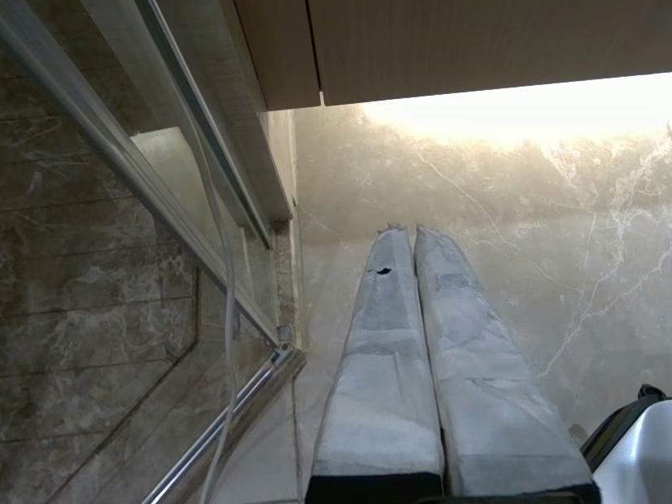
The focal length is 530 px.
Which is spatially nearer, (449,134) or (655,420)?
(655,420)

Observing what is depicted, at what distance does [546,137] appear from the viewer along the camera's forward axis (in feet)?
2.609

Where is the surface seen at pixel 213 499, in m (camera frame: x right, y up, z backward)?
(-0.147, -0.298, -0.634)

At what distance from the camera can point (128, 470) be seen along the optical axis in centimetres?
62.9

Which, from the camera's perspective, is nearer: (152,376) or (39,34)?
(39,34)

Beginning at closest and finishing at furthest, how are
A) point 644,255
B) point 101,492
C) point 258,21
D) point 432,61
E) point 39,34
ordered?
point 39,34
point 258,21
point 432,61
point 101,492
point 644,255

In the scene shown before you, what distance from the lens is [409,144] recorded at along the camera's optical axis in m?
0.809

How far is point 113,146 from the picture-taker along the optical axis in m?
0.258

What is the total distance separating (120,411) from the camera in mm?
656

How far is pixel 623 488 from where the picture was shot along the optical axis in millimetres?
397

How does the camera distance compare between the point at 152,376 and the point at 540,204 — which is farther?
the point at 540,204

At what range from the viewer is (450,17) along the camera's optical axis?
1.594ft

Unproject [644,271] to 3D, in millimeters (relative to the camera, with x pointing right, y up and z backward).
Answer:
(422, -27, -702)

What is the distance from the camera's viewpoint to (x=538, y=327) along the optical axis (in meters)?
0.685

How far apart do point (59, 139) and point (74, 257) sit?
0.186 meters

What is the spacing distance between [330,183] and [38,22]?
59.0 centimetres

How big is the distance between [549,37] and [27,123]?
29.58 inches

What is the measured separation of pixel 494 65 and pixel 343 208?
306mm

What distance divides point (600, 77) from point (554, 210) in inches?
8.64

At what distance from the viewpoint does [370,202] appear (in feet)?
2.547

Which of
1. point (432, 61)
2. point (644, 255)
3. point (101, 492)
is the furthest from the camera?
point (644, 255)

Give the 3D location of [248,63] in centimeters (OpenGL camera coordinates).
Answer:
(-7.9, 17.1, -49.6)

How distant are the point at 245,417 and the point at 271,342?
10.2cm
